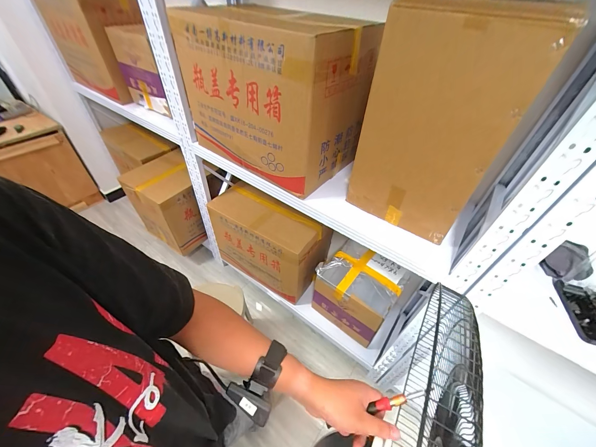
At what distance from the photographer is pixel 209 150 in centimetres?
105.6

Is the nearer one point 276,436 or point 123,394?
point 123,394

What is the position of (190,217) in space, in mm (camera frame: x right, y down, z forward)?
(-643, -36, 1501)

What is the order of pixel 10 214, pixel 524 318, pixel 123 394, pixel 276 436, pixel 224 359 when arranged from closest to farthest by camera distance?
pixel 10 214 → pixel 123 394 → pixel 224 359 → pixel 524 318 → pixel 276 436

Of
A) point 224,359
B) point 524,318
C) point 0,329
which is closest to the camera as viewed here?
point 0,329

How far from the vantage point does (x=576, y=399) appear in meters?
1.20

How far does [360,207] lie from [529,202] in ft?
1.41

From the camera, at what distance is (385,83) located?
58.3 cm

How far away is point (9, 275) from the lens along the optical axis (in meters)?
0.17

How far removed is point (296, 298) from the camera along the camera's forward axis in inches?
52.18

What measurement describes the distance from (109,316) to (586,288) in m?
1.00

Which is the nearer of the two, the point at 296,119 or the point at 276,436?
the point at 296,119

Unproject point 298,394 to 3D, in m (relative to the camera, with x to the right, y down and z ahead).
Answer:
(0.001, 0.238, 0.350)

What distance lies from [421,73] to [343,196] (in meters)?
0.42

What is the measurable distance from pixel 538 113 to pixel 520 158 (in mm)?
128

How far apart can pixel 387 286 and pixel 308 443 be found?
29.53 inches

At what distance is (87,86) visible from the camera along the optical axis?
1.51 m

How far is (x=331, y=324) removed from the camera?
1.34 metres

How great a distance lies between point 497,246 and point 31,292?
734 mm

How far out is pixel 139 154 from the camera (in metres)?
1.62

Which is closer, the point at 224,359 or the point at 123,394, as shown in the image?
the point at 123,394

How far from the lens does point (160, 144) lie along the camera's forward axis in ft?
5.35

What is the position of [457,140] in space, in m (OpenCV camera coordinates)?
(0.357, -0.185, 0.561)
